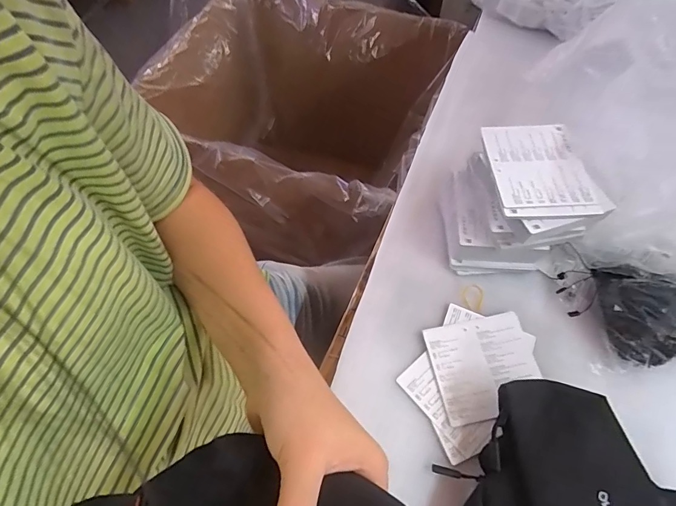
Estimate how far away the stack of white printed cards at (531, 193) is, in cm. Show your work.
Edge pixels: (440, 204), (614, 204)
True size ≈ 18.3 cm
Size in the image = 614 − 440 = 174 px
Focal length ≈ 410 px
Distance = focal length × true size ÷ size in the image = 410 × 18.3 ÷ 174 = 43.1 cm
